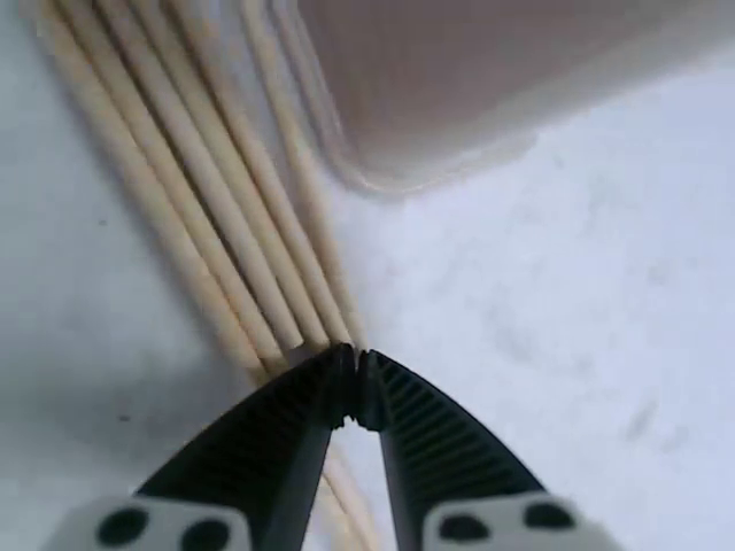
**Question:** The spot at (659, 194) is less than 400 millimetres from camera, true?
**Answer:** Yes

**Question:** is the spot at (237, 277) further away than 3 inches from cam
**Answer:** Yes

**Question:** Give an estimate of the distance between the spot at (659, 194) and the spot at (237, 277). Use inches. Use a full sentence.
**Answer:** The distance separating the spot at (659, 194) and the spot at (237, 277) is roughly 6 inches.

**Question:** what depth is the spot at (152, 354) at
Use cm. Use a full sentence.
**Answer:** Measured from the camera, the spot at (152, 354) is 12 centimetres away.

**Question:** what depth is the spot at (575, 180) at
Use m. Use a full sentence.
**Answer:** The distance from the camera to the spot at (575, 180) is 0.17 metres.

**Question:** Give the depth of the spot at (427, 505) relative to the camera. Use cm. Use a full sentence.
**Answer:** The spot at (427, 505) is at a depth of 8 centimetres.

